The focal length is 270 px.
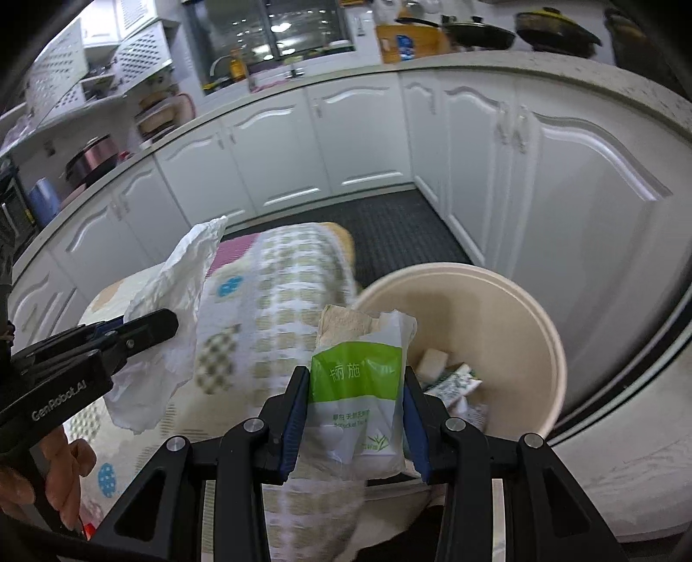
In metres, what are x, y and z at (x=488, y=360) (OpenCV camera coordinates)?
(0.229, 0.088, 0.386)

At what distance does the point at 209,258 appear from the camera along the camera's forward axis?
16.2 cm

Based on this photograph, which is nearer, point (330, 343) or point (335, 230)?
point (330, 343)

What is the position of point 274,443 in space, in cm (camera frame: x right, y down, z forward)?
(-2.2, 4.1, 7.1)

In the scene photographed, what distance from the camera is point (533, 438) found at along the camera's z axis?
0.06m

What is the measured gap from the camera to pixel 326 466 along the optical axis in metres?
0.10

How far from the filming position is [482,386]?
0.42m

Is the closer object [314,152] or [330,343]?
[330,343]

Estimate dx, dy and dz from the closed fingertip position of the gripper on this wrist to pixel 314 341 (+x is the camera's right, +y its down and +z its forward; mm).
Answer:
(-30, -7, 96)

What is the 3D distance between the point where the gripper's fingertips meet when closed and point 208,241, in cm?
12.8

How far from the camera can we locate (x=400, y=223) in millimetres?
1204

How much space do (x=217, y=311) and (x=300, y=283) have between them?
4.02 inches

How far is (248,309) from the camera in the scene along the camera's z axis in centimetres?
26.2

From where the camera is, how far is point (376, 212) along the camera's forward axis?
131.8 centimetres

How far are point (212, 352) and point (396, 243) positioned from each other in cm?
99.7

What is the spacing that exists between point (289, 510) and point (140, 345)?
136 millimetres

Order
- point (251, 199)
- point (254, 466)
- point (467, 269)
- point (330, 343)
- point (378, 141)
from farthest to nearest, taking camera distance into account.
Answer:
point (251, 199) > point (378, 141) > point (467, 269) > point (330, 343) > point (254, 466)

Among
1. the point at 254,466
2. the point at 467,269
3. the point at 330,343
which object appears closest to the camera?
the point at 254,466

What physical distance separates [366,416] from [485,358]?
371 millimetres

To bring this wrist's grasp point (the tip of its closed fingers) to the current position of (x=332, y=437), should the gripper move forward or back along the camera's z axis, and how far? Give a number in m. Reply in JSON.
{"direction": "back", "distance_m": 0.034}

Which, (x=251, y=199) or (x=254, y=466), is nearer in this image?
(x=254, y=466)

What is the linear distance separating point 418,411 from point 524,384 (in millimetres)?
307

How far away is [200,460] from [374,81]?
1.44 meters

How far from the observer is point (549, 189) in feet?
1.21

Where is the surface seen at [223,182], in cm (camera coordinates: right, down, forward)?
(-69.8, -69.7, 125.5)

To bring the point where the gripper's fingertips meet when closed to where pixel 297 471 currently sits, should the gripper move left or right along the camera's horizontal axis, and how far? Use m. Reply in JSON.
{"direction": "left", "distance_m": 0.035}

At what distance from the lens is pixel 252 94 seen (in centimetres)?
91.2
